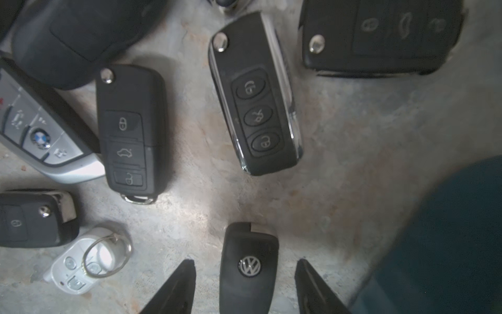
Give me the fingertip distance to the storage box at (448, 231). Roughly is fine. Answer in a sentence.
The straight-line distance between the gripper tips and the storage box at (448, 231) is 11 centimeters.

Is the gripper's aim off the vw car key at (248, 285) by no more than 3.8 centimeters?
yes

